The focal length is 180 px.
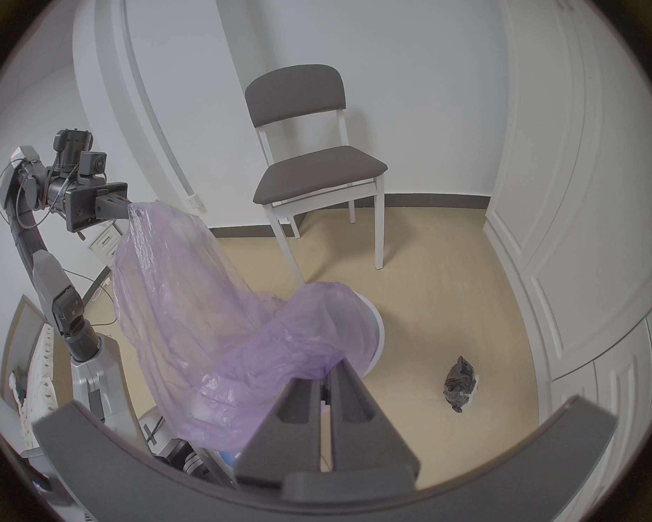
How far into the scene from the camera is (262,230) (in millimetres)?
1060

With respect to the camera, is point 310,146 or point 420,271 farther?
point 310,146

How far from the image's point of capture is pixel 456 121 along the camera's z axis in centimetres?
63.3

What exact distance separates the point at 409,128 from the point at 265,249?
1004 mm

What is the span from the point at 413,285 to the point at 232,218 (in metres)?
1.073

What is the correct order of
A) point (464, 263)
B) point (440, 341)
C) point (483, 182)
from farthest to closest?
1. point (483, 182)
2. point (464, 263)
3. point (440, 341)

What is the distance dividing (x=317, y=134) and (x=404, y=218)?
665 mm

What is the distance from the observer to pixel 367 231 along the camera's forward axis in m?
0.960

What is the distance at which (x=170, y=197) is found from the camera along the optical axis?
94.8 cm

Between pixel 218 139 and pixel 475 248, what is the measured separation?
1340mm

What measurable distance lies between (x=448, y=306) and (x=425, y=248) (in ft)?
1.018

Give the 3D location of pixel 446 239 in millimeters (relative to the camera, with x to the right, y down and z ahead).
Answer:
(601, -107, 809)

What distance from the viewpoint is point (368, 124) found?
2.517 feet

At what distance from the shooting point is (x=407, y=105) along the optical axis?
2.140 feet

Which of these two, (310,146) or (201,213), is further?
(201,213)

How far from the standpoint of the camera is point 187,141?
705 mm

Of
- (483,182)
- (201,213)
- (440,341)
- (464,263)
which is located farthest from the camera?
(201,213)

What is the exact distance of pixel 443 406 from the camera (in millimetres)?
376

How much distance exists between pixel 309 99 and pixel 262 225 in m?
0.704

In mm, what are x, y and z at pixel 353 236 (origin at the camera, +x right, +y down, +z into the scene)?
(145, -130, 952)

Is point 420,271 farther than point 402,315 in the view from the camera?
Yes

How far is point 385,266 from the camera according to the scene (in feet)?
2.543

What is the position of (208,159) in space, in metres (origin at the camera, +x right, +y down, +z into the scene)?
(-0.620, -0.533, 0.778)
